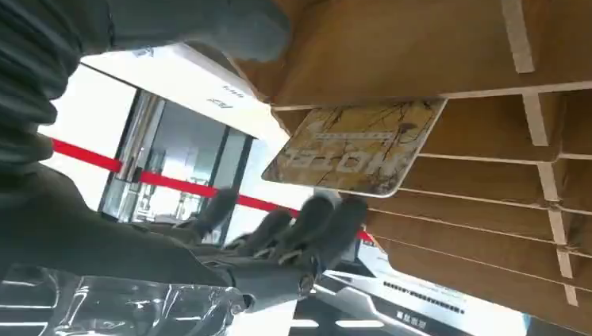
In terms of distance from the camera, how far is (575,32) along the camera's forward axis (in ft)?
0.250

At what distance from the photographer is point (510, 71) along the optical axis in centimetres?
8.1

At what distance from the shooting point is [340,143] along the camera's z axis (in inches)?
4.04

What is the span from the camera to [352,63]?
114mm

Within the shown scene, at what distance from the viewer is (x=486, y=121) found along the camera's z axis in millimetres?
104

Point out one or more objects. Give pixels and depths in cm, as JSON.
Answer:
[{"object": "marbled yellow card", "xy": [355, 148], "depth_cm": 9.8}, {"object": "wooden slotted rack", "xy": [464, 46], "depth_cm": 9.1}]

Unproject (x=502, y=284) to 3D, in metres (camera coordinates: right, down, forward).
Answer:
(0.097, 0.055, 0.163)

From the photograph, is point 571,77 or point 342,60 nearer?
point 571,77

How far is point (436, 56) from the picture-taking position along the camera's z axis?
9.5cm

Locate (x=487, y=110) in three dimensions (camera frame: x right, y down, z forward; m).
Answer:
(0.058, -0.017, 0.105)

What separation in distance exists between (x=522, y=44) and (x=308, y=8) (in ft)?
0.302

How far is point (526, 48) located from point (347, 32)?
6.2 cm

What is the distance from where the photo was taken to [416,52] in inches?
3.94

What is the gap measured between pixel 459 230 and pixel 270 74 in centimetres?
11.2

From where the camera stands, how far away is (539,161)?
91mm

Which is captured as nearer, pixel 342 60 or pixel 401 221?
pixel 342 60

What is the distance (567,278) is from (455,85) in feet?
0.320

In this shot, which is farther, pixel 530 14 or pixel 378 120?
pixel 378 120
